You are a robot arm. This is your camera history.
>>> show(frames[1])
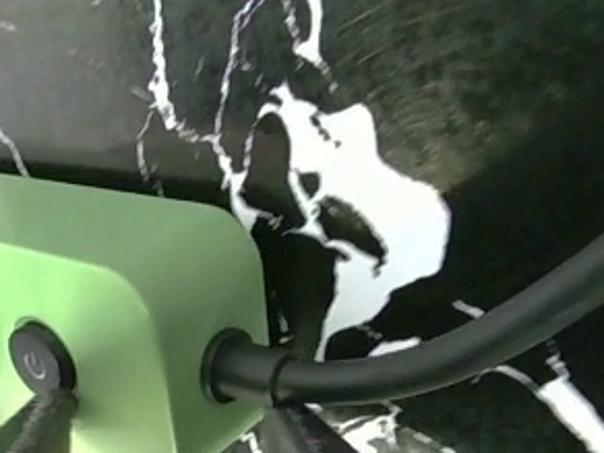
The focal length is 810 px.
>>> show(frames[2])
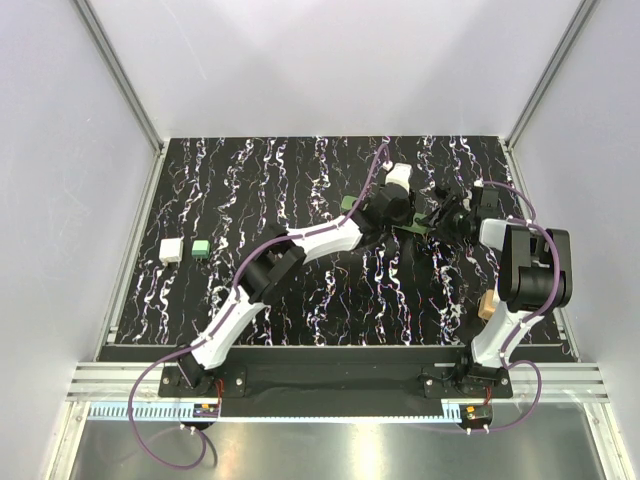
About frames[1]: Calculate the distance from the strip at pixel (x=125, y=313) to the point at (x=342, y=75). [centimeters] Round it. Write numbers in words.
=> Five centimetres
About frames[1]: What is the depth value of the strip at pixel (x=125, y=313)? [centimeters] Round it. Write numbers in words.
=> Twelve centimetres
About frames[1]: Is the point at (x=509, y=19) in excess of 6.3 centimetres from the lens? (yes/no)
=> Yes
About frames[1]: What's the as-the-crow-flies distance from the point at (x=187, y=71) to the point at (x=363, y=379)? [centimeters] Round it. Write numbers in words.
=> Seven centimetres
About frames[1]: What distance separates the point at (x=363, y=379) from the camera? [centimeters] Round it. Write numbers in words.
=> Twelve centimetres
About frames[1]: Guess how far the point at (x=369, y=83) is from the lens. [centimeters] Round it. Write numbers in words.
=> Thirteen centimetres
